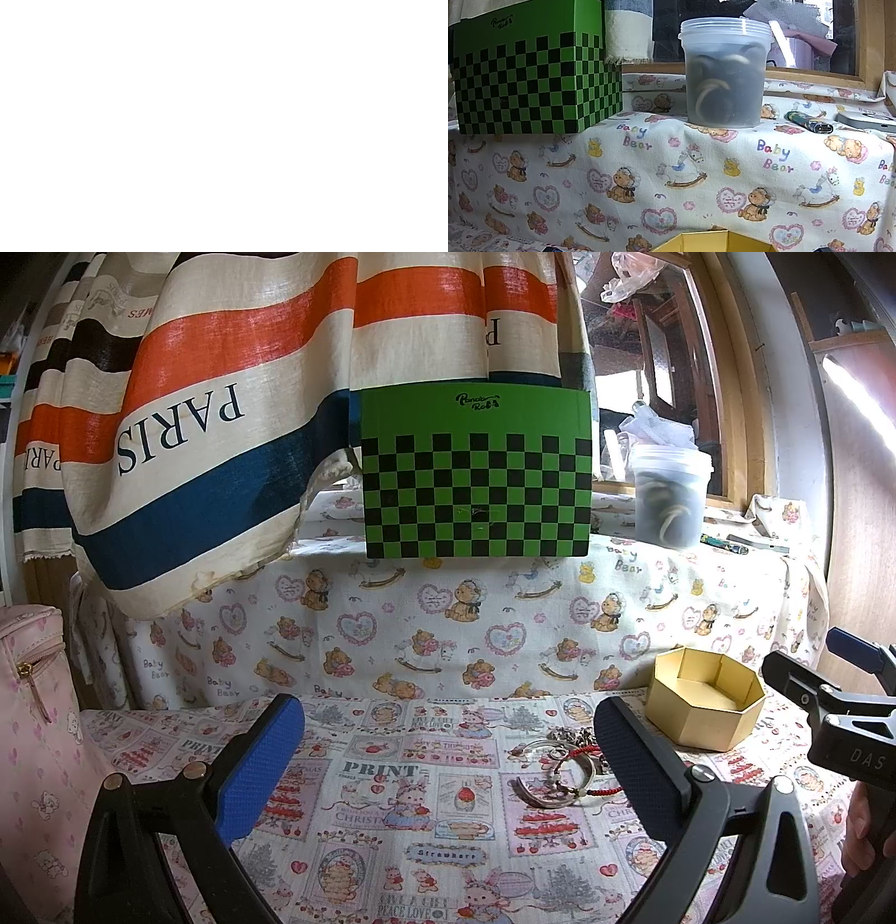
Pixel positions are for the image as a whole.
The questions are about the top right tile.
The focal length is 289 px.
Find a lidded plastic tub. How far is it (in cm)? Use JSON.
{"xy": [723, 72], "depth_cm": 25.3}
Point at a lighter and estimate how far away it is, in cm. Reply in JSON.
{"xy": [809, 122], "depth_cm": 27.2}
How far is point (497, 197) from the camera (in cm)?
30.0
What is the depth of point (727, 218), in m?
0.278
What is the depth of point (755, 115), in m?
0.274
